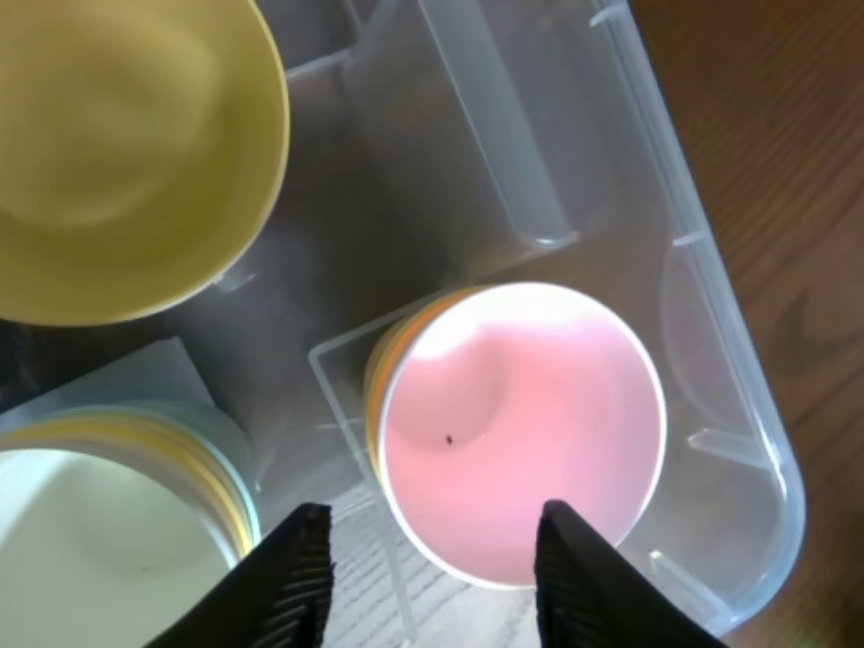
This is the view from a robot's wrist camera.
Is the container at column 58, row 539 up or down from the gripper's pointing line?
down
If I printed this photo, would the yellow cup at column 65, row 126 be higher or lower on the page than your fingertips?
higher
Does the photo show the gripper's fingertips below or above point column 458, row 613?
above
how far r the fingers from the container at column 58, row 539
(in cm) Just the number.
13.6
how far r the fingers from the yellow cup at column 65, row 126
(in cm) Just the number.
19.6
